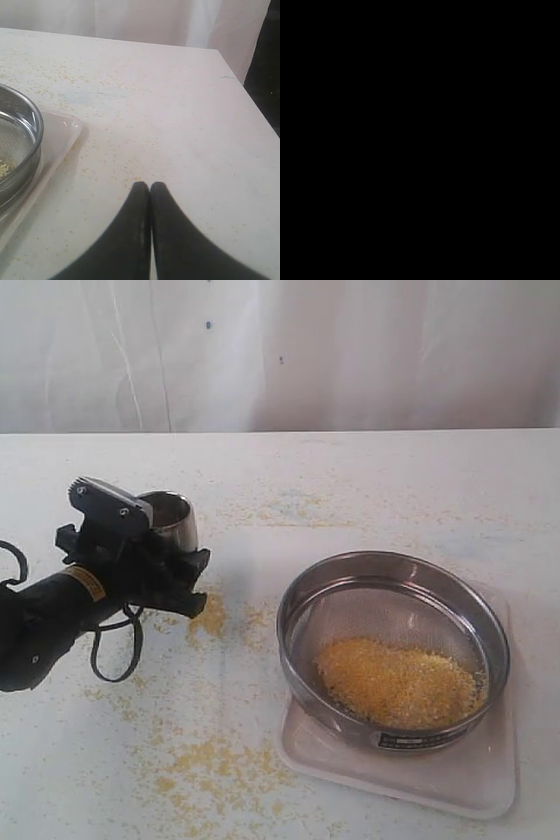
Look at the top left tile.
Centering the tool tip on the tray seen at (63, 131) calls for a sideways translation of 4.2 inches to the left.
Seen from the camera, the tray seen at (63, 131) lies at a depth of 15.3 inches.
